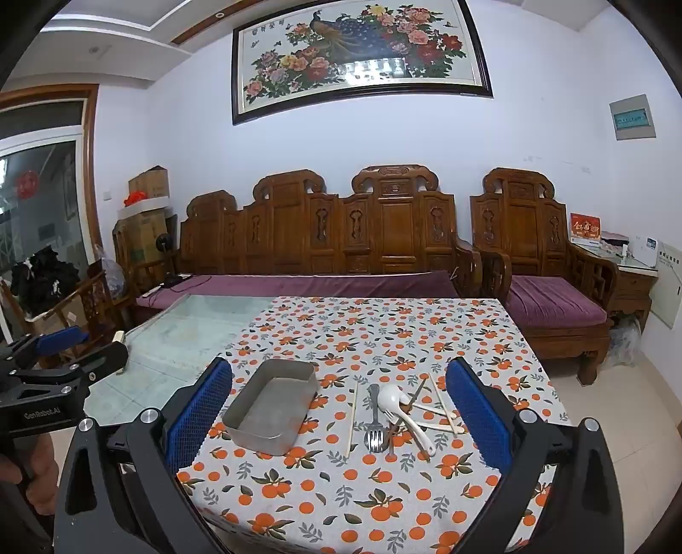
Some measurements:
For the point at column 133, row 180 versus the point at column 502, row 235, closer to the camera is the point at column 502, row 235.
The camera's distance to the point at column 271, row 186 comes out to 1.7 m.
From the viewpoint of this photo, the point at column 223, row 142 is 1.7 m away.
